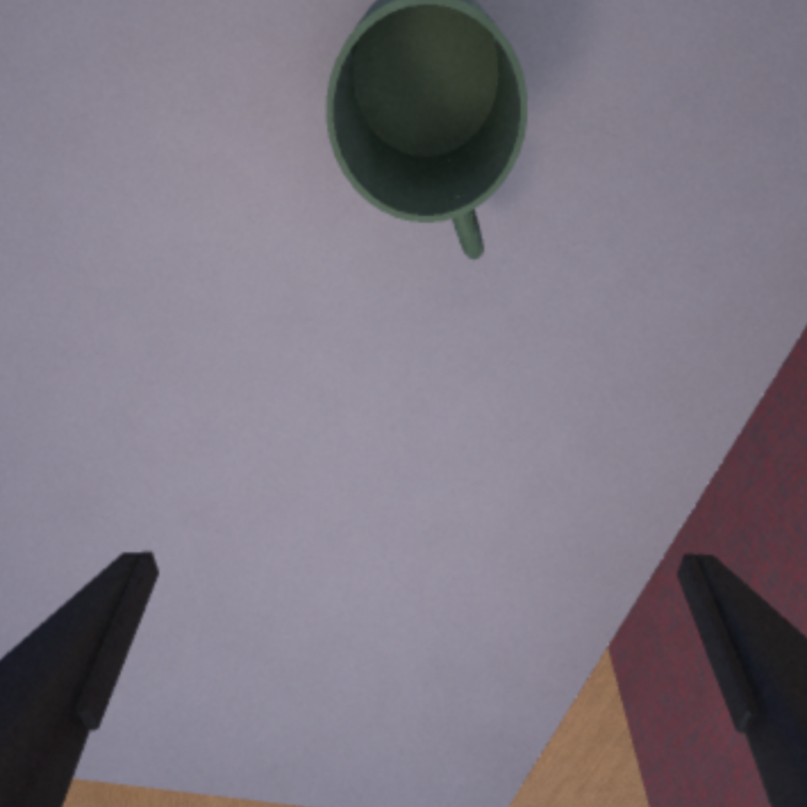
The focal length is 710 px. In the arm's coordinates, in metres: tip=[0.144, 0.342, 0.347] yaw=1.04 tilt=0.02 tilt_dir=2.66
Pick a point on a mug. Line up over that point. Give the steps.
Mug: at (428, 107)
Where the gripper would land: (420, 131)
Gap right in the image ≈ 0.005 m
Gap up in the image ≈ 0.012 m
Image right, in the arm's axes = (cos(yaw), sin(yaw)) = (cos(1.04), sin(1.04)) = (0.506, 0.862)
Image up, in the arm's axes = (-sin(yaw), cos(yaw)) = (-0.862, 0.506)
Move = gap right × image right + gap up × image up = 0.005 × (0.506, 0.862) + 0.012 × (-0.862, 0.506) = (-0.008, 0.010) m
New position = tip + move = (0.144, 0.342) + (-0.008, 0.010) = (0.136, 0.352) m
Distance to move = √((-0.008)² + 0.010²) = 0.013 m
Lined up already (within 0.02 m)? 0.013 < 0.02, so yes
